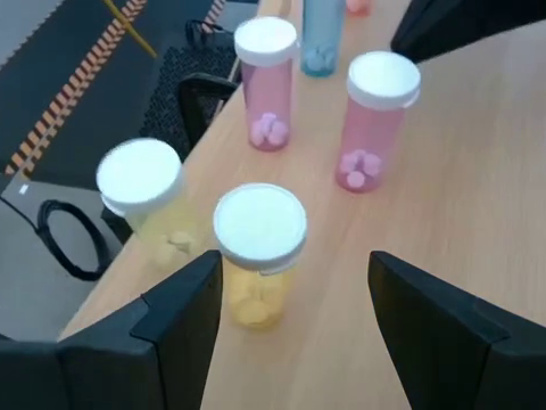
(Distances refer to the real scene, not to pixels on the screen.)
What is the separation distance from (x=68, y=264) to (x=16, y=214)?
527mm

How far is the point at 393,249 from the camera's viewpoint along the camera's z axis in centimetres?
16.5

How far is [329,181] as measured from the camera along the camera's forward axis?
0.615 feet

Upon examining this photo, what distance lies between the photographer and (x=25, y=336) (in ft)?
3.607

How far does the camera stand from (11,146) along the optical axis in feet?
5.011

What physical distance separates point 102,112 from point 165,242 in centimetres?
171.2

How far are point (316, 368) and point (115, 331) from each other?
0.096m

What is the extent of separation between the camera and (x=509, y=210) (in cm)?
17.6

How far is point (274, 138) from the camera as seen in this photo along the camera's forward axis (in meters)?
0.193

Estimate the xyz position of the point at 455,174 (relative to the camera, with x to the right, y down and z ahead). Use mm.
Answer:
(92, -15, 188)

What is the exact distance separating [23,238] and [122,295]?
4.642 feet

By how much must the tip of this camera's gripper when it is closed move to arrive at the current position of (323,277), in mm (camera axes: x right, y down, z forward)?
(15, 11, 49)

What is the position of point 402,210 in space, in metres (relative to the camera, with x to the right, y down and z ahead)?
(0.061, 0.002, 0.177)

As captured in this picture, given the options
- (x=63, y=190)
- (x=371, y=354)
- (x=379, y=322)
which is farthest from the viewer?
(x=63, y=190)

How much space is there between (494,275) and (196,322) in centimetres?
13.5

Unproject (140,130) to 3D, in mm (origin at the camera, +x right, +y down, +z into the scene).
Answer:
(-291, -163, 798)

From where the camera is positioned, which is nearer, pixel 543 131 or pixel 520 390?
pixel 520 390

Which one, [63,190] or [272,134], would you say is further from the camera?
[63,190]

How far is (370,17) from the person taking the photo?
26.9 centimetres

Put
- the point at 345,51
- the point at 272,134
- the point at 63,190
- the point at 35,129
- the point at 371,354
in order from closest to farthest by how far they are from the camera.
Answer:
the point at 371,354 < the point at 272,134 < the point at 345,51 < the point at 63,190 < the point at 35,129

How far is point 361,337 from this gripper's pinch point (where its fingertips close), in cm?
5.4

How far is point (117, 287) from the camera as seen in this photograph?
0.512ft

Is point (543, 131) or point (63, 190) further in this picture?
point (63, 190)

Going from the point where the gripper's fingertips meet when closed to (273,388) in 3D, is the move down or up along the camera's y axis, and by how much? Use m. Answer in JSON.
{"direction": "down", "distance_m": 0.047}

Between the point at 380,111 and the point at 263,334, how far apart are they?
9.7 cm

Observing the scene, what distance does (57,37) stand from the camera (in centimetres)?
196.8

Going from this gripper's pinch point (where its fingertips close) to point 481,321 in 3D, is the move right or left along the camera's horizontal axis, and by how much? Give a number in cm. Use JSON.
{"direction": "right", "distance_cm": 3.0}
